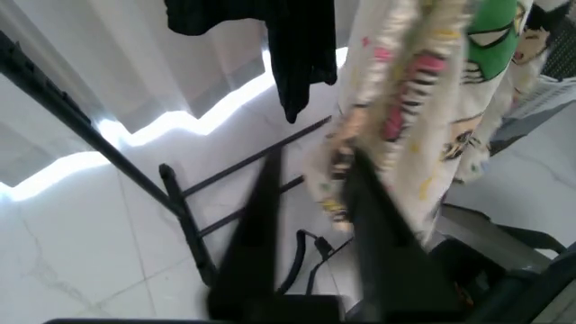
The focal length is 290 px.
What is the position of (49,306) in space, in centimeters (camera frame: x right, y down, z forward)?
(-60.0, 36.9, 74.3)

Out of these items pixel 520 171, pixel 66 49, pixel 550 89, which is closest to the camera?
pixel 550 89

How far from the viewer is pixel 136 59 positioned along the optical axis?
2.558 ft

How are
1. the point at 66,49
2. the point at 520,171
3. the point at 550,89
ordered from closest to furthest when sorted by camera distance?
the point at 550,89 → the point at 66,49 → the point at 520,171

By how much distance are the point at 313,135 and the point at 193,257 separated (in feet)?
1.699

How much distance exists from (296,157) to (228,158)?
0.215 meters

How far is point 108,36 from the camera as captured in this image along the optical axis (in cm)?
71.2

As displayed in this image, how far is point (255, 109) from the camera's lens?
3.249 ft

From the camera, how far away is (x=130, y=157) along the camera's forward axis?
36.77 inches

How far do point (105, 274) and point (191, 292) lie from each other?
24.2 centimetres

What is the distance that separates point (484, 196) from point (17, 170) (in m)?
1.354

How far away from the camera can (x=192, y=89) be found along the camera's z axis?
2.936ft

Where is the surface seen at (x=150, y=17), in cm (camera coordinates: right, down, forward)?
(-32.2, -34.7, 69.9)

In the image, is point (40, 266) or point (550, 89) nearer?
point (550, 89)

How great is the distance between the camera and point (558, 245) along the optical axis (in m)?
0.549

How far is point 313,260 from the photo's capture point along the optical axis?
0.778 metres

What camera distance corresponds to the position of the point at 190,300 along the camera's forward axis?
74.3 centimetres

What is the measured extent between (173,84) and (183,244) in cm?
46.4

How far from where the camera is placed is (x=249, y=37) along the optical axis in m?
0.852

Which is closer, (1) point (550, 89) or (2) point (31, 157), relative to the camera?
(1) point (550, 89)

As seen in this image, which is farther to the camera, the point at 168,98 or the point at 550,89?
the point at 168,98

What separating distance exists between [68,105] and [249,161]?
1.754 feet

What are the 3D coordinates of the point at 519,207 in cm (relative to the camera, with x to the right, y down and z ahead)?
(66.3, 12.8, 81.9)
